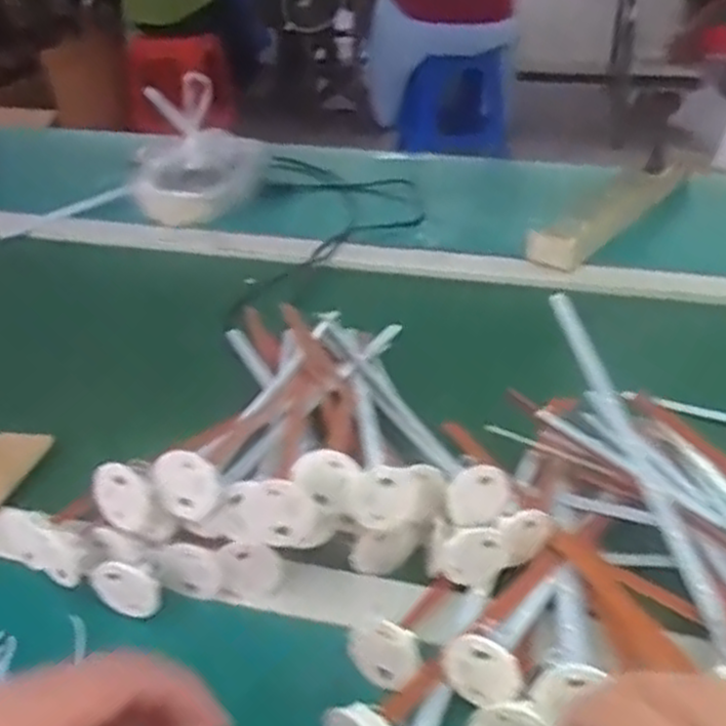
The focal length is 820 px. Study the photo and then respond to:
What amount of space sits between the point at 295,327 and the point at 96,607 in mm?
311

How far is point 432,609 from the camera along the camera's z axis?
45.5 centimetres

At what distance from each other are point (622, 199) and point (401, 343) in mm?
308

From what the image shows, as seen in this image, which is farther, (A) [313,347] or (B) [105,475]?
(A) [313,347]

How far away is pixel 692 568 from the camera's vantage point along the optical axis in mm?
442

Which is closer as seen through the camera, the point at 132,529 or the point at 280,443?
the point at 132,529

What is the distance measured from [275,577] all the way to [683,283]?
520mm

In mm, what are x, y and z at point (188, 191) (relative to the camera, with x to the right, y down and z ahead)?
(-200, -196, 936)

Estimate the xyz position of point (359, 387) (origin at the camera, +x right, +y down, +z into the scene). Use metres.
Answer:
(-0.003, 0.018, 0.601)

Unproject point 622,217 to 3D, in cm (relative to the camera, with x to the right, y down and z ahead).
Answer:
(27.3, -15.2, 86.3)

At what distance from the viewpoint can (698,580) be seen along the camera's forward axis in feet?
1.429

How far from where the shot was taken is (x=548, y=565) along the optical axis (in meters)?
0.473

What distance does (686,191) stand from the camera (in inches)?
39.34

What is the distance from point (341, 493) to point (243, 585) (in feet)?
0.266

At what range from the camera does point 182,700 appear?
31.6 centimetres

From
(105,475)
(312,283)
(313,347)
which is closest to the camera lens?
(105,475)

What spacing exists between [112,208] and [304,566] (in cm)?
68.3

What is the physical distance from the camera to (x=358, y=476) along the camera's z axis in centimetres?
46.2

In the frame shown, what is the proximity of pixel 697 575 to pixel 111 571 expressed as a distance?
318 mm

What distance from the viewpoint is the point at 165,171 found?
36.76 inches

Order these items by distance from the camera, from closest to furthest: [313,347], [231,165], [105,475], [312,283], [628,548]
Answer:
[105,475], [628,548], [313,347], [312,283], [231,165]

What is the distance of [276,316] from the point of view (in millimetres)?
727

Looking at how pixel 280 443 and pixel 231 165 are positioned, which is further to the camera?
pixel 231 165
